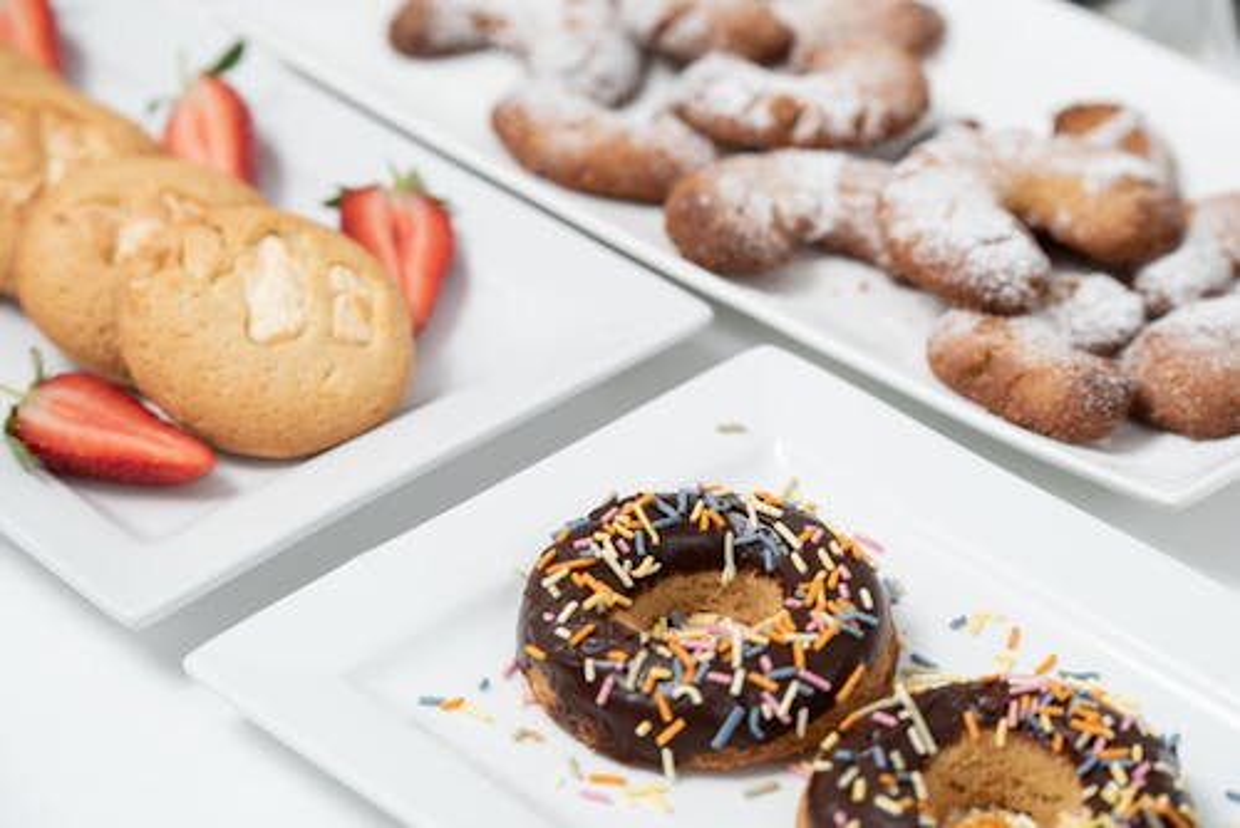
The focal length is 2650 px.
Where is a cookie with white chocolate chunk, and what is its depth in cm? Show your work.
Pixel: (269, 335)
Endpoints: (122, 306), (412, 363)
Size in the image = √((412 − 122)² + (363 − 306)²) = 296 px
True size ≈ 7.0 cm
Distance = focal length × true size / size in the image = 2650 × 7.0 / 296 = 62.7 cm
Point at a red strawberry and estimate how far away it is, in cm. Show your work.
Pixel: (403, 236)
Endpoints: (370, 184), (437, 298)
Size in the image = √((437 − 370)² + (298 − 184)²) = 132 px
True size ≈ 3.5 cm
Distance = focal length × true size / size in the image = 2650 × 3.5 / 132 = 70.3 cm
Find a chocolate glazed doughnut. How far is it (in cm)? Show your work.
Pixel: (703, 630)
Endpoints: (519, 630), (891, 630)
Size in the image = 891 − 519 = 372 px
True size ≈ 7.6 cm
Distance = focal length × true size / size in the image = 2650 × 7.6 / 372 = 54.1 cm
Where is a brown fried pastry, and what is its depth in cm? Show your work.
Pixel: (1015, 199)
Endpoints: (884, 224), (1179, 202)
Size in the image = √((1179 − 884)² + (224 − 202)²) = 296 px
True size ≈ 7.6 cm
Distance = focal length × true size / size in the image = 2650 × 7.6 / 296 = 68.0 cm
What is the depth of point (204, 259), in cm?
62.9
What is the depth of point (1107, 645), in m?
0.565
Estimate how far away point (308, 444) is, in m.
0.627
